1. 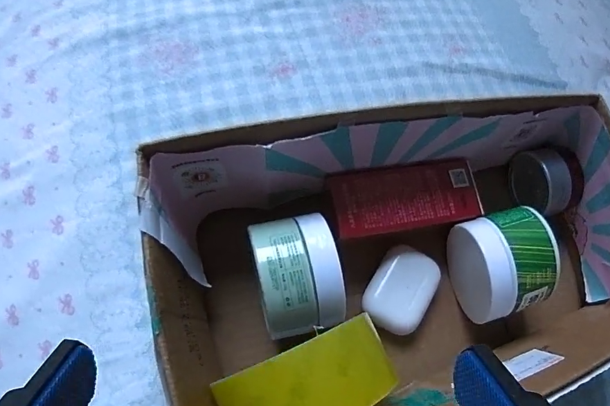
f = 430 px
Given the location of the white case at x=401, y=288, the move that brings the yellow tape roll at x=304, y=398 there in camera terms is 67 millimeters right, 35 millimeters up and 89 millimeters forward.
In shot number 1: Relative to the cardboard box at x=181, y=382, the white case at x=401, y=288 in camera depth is farther.
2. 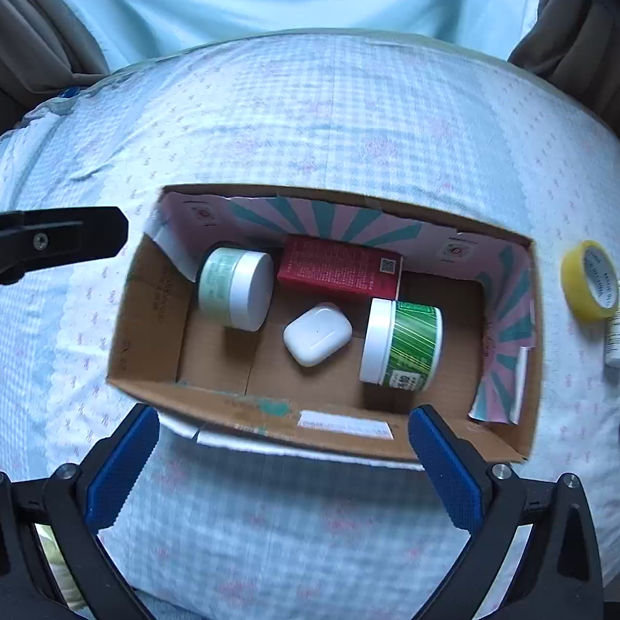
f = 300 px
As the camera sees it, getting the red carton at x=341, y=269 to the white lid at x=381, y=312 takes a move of 22 millimeters right, 36 millimeters down and 34 millimeters back.
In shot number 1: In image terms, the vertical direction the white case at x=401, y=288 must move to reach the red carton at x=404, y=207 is up.
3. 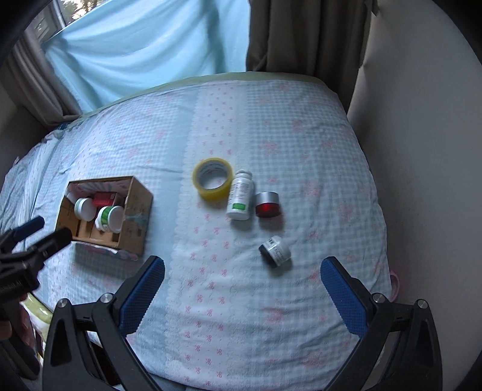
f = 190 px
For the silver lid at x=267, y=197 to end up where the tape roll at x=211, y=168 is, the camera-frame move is 124 millimeters left, 74 millimeters up and 80 millimeters forward.
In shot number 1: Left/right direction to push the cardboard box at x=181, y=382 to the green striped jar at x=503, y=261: right.
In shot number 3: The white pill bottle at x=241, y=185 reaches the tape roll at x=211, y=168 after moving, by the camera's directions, 74 millimeters left, 49 millimeters up and 62 millimeters forward.
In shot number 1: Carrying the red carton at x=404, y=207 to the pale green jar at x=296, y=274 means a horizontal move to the left in the frame.
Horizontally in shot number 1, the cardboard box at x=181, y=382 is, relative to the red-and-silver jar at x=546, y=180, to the left.
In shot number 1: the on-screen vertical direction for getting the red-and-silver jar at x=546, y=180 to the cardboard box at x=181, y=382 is down
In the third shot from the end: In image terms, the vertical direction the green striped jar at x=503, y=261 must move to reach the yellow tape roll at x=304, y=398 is down.
